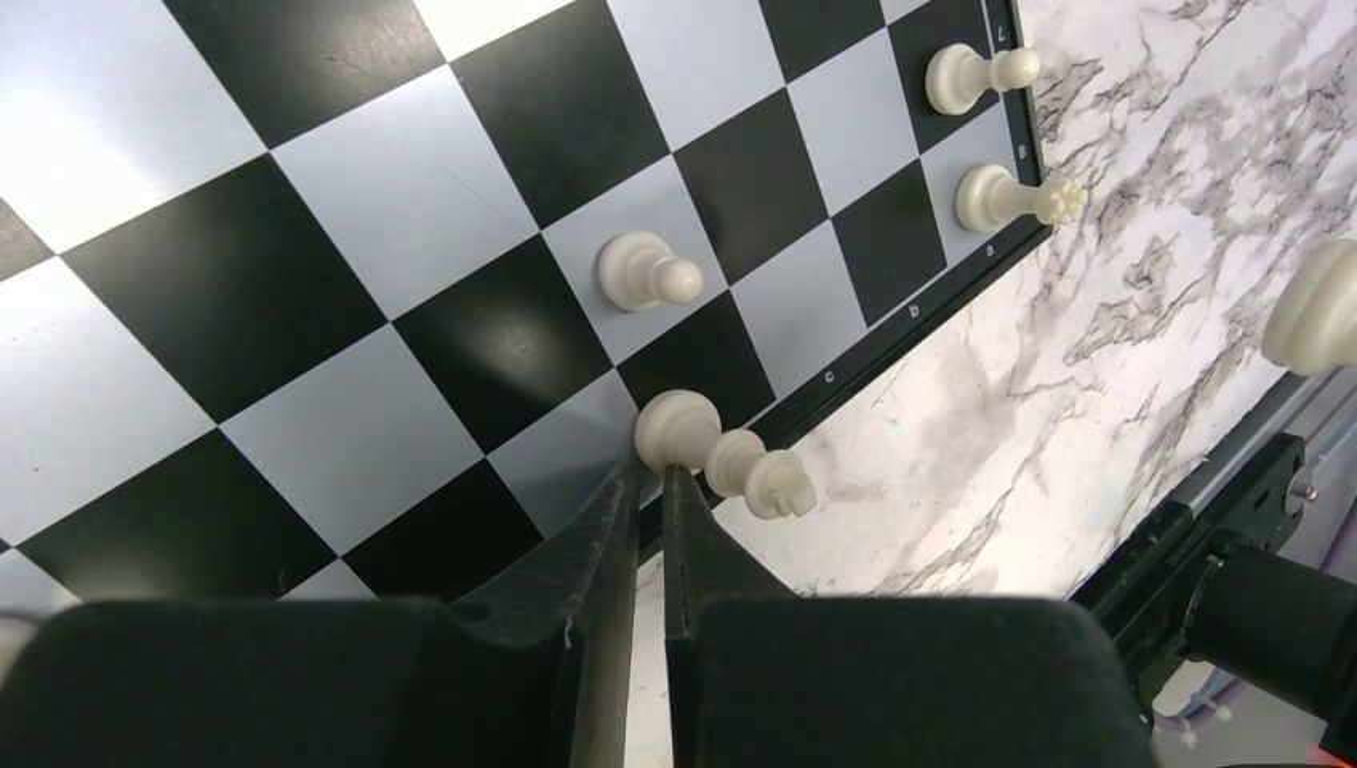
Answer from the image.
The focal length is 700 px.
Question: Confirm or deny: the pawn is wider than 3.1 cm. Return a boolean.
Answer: False

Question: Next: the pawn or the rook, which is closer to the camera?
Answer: The pawn.

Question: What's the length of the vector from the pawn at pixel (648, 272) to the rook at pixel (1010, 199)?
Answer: Approximately 10.4 cm.

